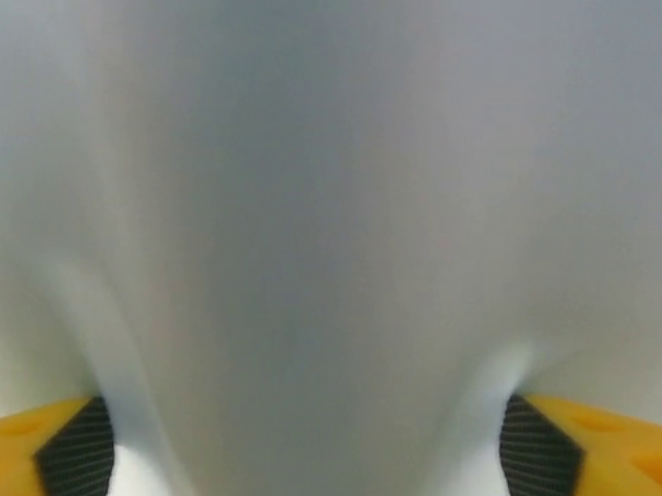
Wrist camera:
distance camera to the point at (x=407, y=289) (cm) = 7.9
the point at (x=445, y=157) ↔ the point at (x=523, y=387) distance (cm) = 4.5
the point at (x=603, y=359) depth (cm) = 8.9
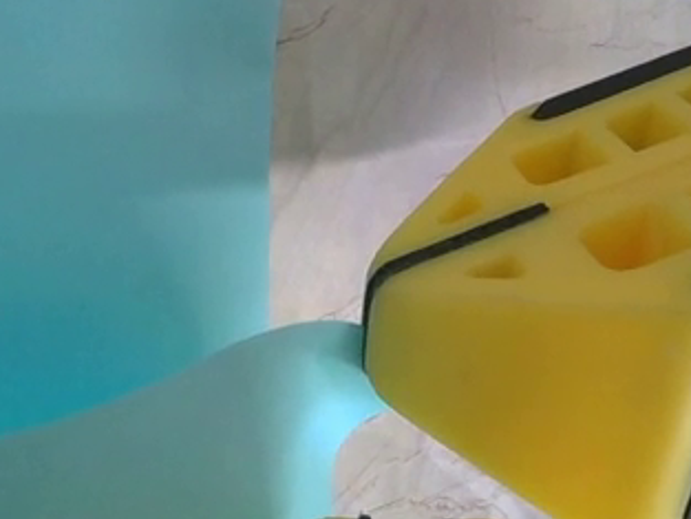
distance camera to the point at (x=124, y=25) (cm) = 9.9
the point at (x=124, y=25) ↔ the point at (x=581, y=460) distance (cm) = 6.9
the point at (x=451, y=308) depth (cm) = 9.0
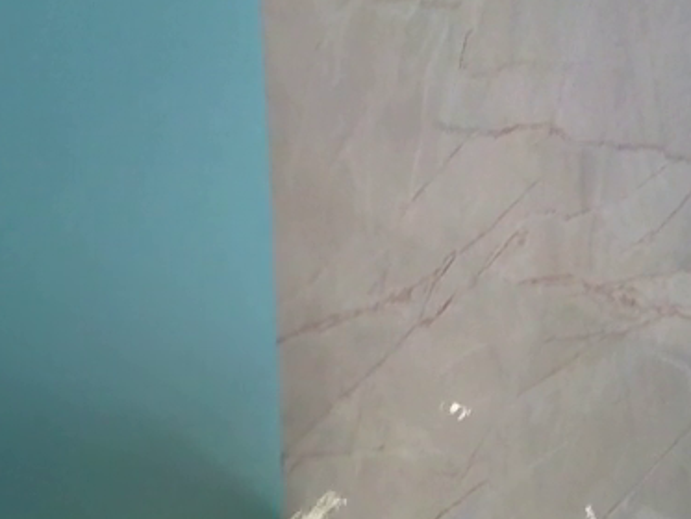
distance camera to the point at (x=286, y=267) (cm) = 8.1
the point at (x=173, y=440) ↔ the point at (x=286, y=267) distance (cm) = 2.2
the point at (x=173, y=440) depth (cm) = 7.4
